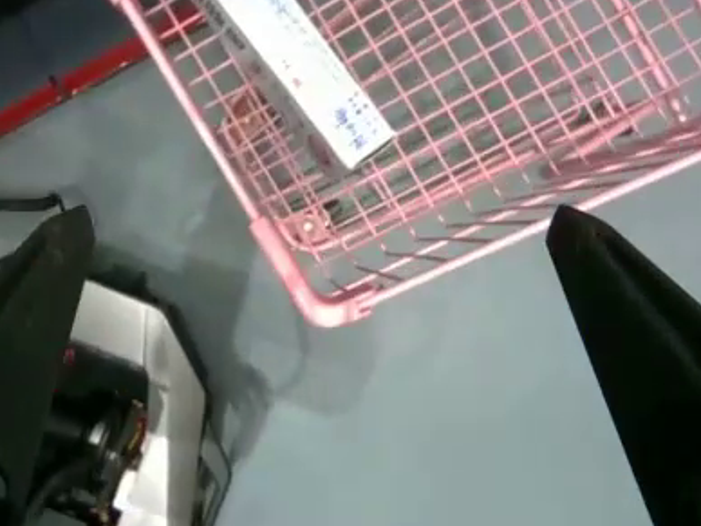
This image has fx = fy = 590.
> Answer this for the image: pixel <165, 474> closer to the camera than pixel <208, 6>? Return a boolean.
False
> Any box in view? Return a boolean.
True
> distance camera pixel <481, 512>
1117 millimeters.
